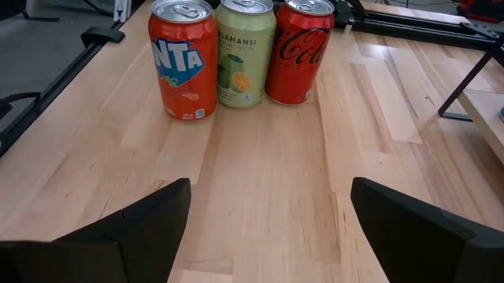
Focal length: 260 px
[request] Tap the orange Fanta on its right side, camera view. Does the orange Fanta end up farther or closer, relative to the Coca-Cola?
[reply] Farther
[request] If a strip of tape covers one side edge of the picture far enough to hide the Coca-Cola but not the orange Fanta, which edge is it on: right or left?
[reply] Right
